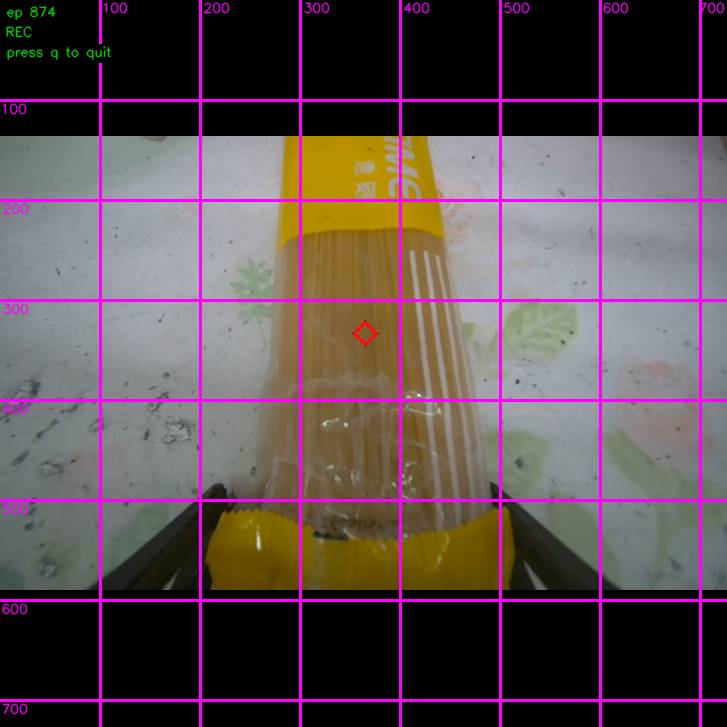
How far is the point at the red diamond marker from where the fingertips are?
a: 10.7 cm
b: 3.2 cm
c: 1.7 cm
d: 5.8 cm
d
